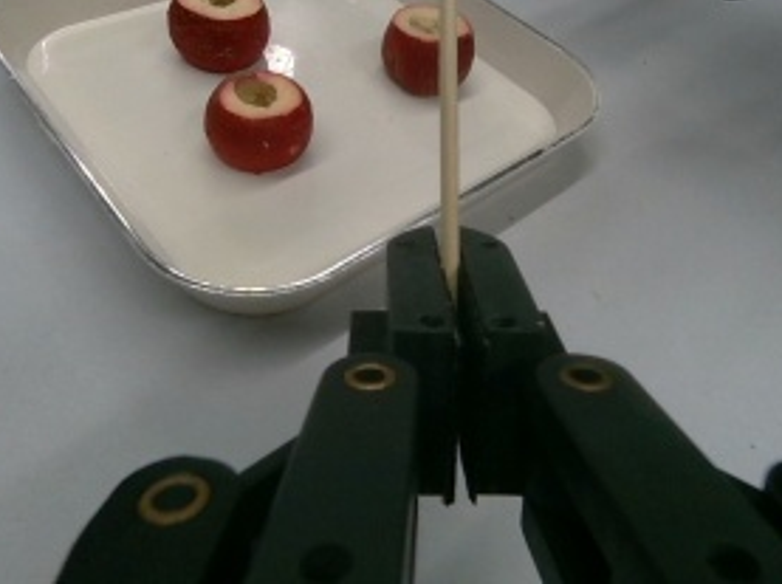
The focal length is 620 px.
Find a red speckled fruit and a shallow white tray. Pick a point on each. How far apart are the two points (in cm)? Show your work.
Red speckled fruit: pixel (218, 18), depth ≈ 18.3 cm
Shallow white tray: pixel (255, 238), depth ≈ 15.7 cm
Difference in the image plane ≈ 6.8 cm
Depth difference = 18.3 - 15.7 = 2.6 cm
Total distance = √(difference in the image plane² + depth difference²) = √(6.8² + 2.6²) = 7.3 cm
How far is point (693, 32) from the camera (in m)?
0.266
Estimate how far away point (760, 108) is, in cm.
23.3
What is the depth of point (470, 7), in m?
0.222
